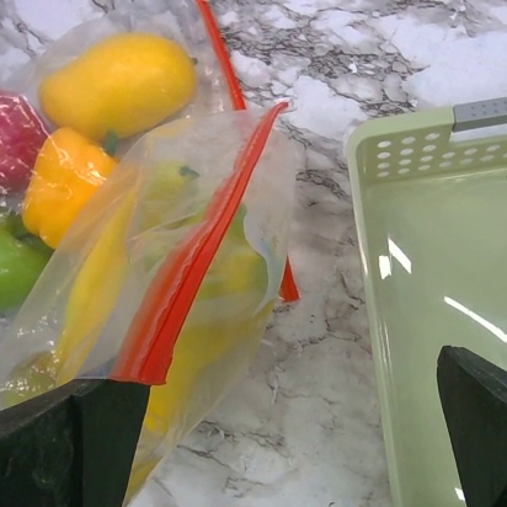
Relative to where the hand is now, is the bag @ x=156, y=289 left or right?
left
Distance from the jaw tips to the bag @ x=156, y=289 along the approach axis?
7mm
Tell me whether the red-orange zipper @ x=143, y=362 is left or right of the end effector.
left
